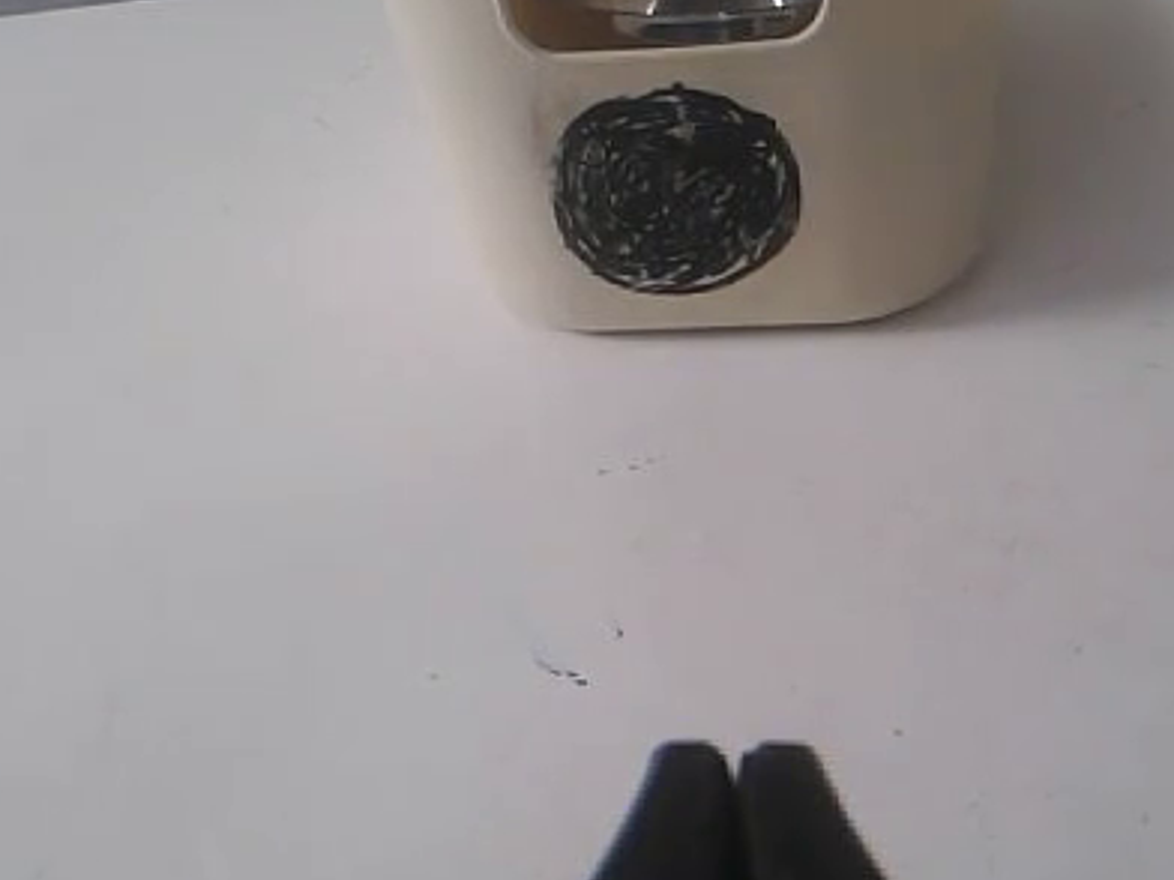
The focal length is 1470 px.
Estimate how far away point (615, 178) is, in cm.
38.9
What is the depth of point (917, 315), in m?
0.426
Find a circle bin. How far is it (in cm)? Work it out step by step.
Position in the image: (702, 58)
Edge pixels: (411, 67), (995, 67)
Apparent size = 995 - 411 = 584 px
True size ≈ 15.3 cm
Distance = focal length * true size / apparent size = 1470 * 15.3 / 584 = 38.5 cm
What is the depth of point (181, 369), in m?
0.449
